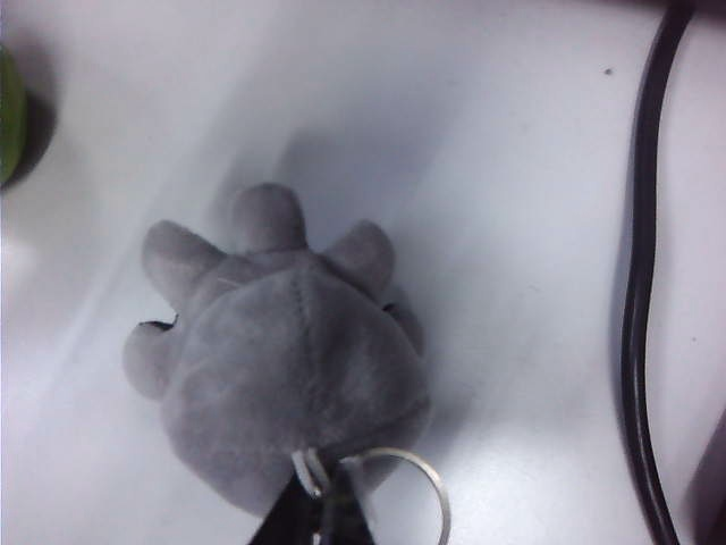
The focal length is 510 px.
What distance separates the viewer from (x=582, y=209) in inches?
7.32

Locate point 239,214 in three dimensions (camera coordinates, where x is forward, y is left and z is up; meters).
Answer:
(0.134, 0.034, 0.015)

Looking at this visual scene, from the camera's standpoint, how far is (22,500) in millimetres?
198

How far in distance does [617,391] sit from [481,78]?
122 mm

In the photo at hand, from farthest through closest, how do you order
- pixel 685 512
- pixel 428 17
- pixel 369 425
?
1. pixel 428 17
2. pixel 685 512
3. pixel 369 425

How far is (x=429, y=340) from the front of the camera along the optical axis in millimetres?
188

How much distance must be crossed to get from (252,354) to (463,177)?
11.7 centimetres

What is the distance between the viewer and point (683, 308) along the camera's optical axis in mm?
180

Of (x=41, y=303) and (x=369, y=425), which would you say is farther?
(x=41, y=303)

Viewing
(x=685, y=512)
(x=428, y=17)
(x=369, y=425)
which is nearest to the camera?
(x=369, y=425)

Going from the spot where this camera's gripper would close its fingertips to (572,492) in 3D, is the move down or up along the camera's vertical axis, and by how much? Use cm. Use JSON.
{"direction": "down", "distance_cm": 3.9}

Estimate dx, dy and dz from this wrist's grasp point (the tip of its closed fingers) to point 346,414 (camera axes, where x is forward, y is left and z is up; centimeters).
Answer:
(0.8, -0.4, 0.8)

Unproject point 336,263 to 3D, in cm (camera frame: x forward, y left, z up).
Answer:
(13.3, 0.9, 0.2)

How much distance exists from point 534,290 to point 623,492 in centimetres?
7.4

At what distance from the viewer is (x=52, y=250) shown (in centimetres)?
20.6

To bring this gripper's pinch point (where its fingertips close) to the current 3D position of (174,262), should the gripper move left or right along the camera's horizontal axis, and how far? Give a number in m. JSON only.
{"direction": "left", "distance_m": 0.039}

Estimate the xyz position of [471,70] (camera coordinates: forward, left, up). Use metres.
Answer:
(0.194, -0.038, 0.075)

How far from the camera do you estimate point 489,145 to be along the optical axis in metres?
0.19

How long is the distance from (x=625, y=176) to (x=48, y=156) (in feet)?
0.73

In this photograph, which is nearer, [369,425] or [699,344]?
[369,425]

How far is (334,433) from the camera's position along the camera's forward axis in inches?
4.02

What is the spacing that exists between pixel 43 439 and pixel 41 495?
21 mm

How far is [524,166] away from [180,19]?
14.8cm

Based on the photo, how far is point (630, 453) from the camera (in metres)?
0.18

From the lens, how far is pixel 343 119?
0.20 meters

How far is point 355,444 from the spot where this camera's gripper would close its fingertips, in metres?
0.01

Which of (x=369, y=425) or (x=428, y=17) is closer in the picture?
(x=369, y=425)
